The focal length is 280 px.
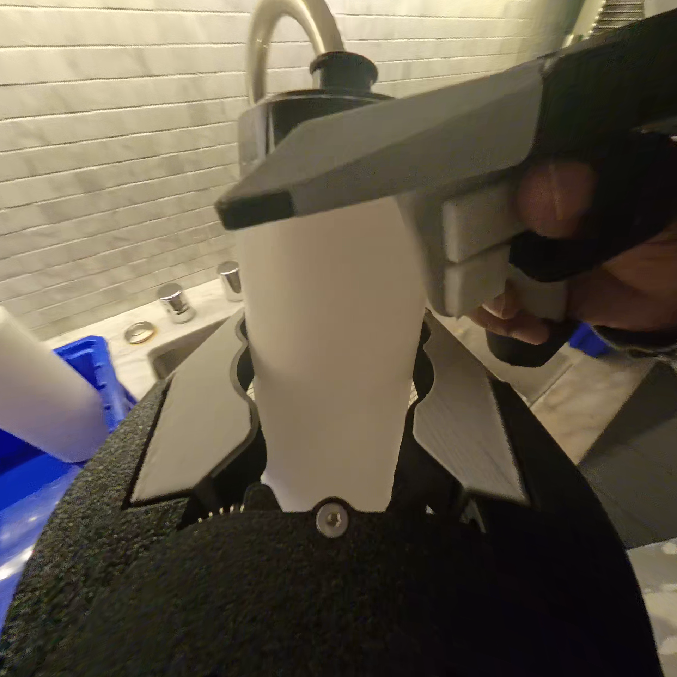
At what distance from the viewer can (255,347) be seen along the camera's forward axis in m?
0.10

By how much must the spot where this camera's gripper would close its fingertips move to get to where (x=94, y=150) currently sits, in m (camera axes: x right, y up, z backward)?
(-0.320, 0.233, -0.220)

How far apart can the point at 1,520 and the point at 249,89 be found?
57.2 cm

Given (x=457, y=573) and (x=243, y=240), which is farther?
(x=243, y=240)

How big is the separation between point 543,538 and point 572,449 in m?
0.41

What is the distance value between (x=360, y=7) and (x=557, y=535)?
68.7 cm

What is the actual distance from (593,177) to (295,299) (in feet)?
0.26

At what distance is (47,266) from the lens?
413mm

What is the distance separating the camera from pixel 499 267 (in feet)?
0.29

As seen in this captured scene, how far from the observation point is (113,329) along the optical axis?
0.49 meters

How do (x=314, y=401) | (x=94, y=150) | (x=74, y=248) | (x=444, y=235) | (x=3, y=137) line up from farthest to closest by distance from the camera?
(x=74, y=248) > (x=94, y=150) > (x=3, y=137) > (x=314, y=401) > (x=444, y=235)

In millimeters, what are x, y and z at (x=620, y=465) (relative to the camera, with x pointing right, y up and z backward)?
(1166, -526, -1173)

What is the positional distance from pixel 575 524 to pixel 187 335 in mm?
528

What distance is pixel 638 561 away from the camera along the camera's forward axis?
28.9cm

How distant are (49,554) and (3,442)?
453mm

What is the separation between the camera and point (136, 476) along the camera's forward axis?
6.2 centimetres

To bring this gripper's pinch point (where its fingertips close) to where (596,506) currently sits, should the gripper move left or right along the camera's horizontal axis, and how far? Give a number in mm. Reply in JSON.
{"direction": "right", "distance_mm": 53}

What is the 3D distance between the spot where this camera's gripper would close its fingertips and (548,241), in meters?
0.09

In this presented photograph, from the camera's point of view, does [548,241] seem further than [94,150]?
No

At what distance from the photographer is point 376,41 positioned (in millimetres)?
495

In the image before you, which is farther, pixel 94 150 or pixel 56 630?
pixel 94 150

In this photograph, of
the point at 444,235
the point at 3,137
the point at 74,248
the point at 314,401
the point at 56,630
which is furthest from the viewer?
the point at 74,248

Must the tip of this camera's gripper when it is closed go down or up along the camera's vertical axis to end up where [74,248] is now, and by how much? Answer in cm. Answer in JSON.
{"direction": "up", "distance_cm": 11.9}

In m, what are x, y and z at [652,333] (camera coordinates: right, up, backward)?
(0.134, 0.002, -0.122)

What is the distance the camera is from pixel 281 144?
0.06 metres

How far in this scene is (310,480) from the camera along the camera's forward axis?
0.395ft

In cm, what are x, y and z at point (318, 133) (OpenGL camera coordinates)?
(-0.4, 4.1, -5.7)
